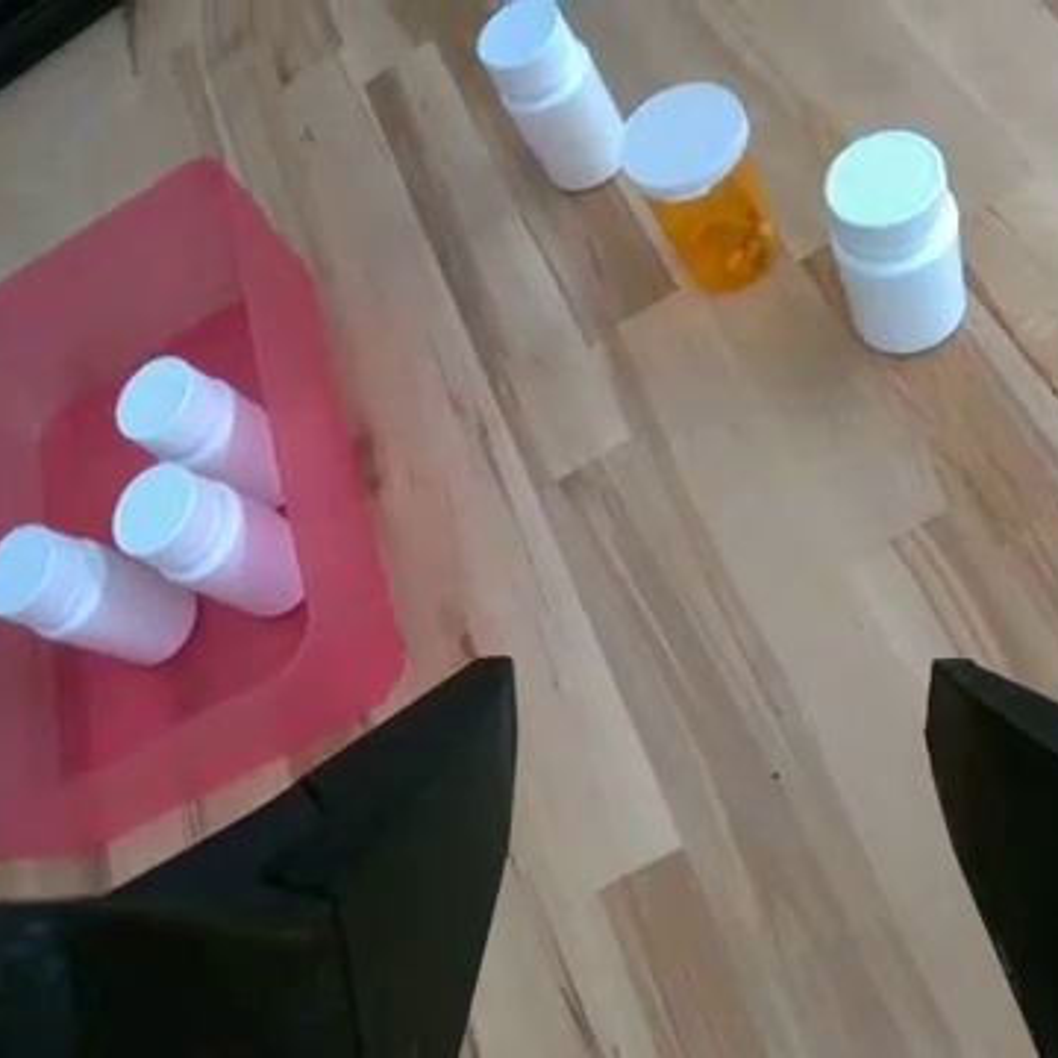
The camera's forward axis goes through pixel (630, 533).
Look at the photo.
Measured from the camera, what are the coordinates of the white bottle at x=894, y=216 along x right, y up, z backward? Please use millimetres. (72, 91, -278)
